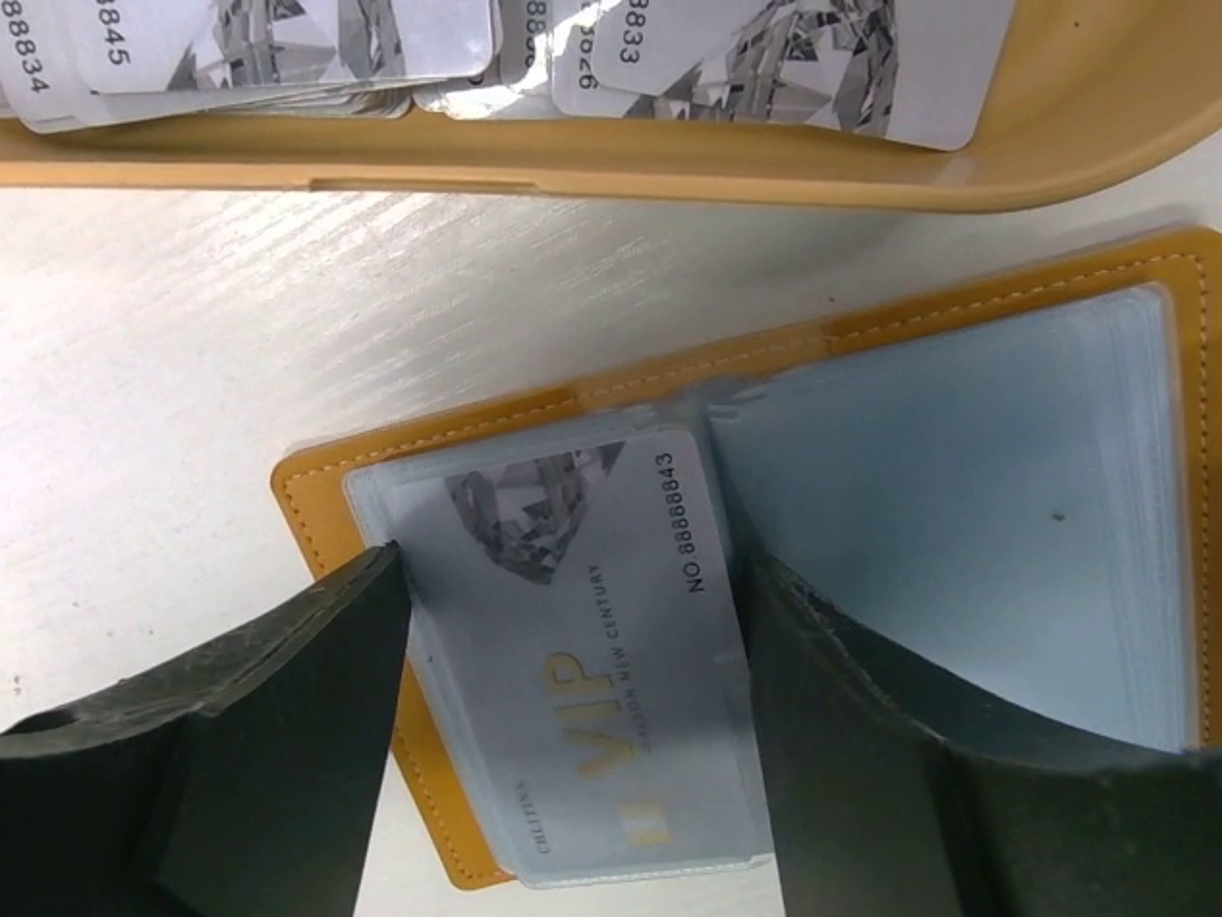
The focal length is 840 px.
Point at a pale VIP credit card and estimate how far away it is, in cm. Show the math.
Position in the image: (574, 651)
Edges: (426, 692), (736, 628)
Size in the image = sqrt((736 - 426)^2 + (692 - 628)^2) = 317 px
Real size: about 5.8 cm
Distance = focal length * real size / size in the image = 840 * 5.8 / 317 = 15.4 cm
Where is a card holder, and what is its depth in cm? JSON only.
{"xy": [1176, 261], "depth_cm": 12.8}
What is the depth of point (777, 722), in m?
0.118
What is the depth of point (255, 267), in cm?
13.9
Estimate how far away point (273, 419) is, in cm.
15.0
